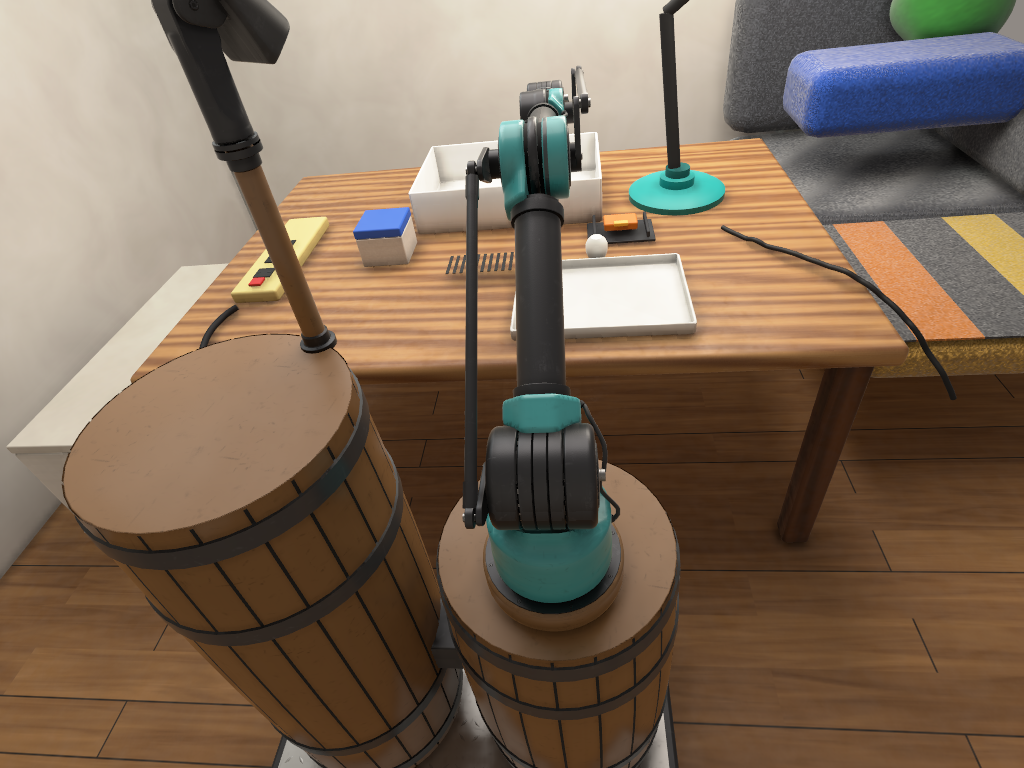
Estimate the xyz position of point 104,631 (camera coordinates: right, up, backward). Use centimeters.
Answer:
(-117.3, -71.2, -167.8)

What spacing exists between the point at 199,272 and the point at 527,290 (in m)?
2.050

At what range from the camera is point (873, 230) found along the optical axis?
1.924m

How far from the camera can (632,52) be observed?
8.656 ft

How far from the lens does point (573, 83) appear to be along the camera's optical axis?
1.108m

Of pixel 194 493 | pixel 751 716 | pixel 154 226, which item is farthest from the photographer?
pixel 154 226

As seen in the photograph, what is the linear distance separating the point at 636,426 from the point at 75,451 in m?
1.646

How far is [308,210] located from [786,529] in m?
1.799

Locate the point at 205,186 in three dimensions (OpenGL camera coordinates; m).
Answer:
(-1.545, 0.995, -2.939)

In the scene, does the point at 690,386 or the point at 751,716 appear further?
the point at 690,386

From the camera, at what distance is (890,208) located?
197.0 cm

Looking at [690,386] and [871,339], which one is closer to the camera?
[871,339]

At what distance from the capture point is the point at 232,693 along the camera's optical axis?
1.503 m

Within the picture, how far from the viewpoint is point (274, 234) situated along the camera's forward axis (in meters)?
0.724

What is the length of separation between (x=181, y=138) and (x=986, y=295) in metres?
3.241

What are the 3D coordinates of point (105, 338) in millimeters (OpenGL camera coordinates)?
(-1601, 179, -2297)

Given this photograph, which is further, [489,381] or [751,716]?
[489,381]

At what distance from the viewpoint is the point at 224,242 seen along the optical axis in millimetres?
3079

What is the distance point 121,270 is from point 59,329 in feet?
1.301

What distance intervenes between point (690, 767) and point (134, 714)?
1.372 metres

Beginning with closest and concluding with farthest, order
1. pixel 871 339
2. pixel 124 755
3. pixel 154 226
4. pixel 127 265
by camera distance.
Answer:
pixel 871 339, pixel 124 755, pixel 127 265, pixel 154 226

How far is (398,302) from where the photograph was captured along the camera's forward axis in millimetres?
1478

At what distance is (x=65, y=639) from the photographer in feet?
5.488
